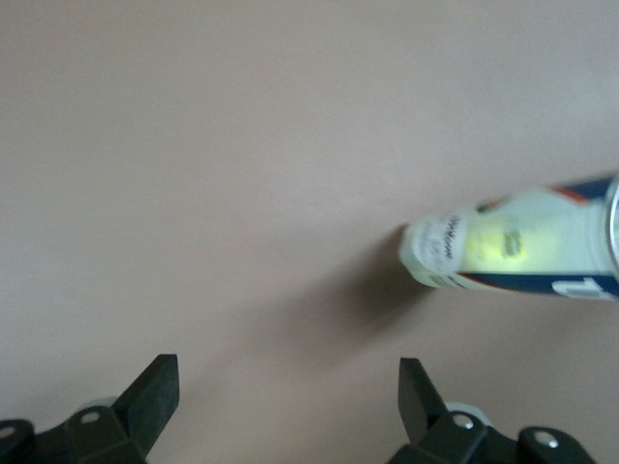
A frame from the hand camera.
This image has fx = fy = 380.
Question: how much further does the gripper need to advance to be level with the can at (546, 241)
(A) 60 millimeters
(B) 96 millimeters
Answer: A

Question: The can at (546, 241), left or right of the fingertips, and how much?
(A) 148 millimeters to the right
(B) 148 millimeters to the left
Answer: A

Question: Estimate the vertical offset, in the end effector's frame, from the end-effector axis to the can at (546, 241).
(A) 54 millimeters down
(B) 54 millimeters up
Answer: B

